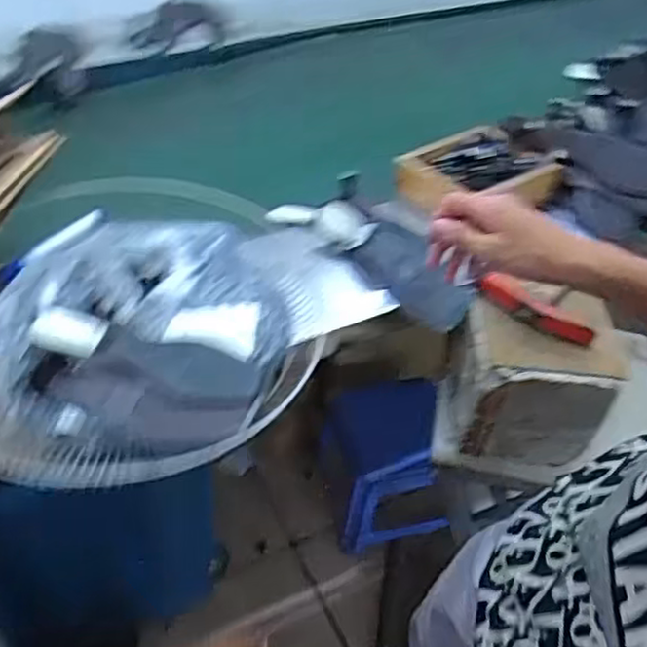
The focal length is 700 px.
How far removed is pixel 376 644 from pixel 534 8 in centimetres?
148.0

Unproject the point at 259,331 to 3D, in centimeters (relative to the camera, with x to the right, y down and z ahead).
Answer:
(-6.4, 0.8, 70.2)

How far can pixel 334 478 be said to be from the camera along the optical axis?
5.160 feet

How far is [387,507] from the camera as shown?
5.002ft

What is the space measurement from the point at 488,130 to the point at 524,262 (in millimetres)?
521

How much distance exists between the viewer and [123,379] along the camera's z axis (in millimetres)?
676

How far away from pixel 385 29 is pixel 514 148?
2.114 feet

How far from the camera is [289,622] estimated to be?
4.453 ft

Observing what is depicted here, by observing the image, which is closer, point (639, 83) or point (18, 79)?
point (639, 83)

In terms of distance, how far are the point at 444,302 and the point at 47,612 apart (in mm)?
976

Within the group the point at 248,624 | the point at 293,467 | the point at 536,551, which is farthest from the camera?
the point at 293,467

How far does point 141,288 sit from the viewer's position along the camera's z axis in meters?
0.797

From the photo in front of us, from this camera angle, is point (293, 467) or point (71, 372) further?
point (293, 467)

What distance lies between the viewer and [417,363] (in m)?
1.596

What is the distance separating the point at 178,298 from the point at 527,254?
37.7cm

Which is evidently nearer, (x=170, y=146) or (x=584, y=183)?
(x=584, y=183)

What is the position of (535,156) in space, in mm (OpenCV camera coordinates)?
(304, -240, 1004)

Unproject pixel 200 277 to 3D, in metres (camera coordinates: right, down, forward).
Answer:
(-0.141, -0.053, 0.797)

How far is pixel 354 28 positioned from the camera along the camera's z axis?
1464mm

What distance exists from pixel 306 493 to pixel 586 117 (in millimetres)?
963

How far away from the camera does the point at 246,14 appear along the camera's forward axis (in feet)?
4.857

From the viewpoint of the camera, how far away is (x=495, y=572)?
48.8cm

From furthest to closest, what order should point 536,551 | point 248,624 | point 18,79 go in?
point 248,624, point 18,79, point 536,551
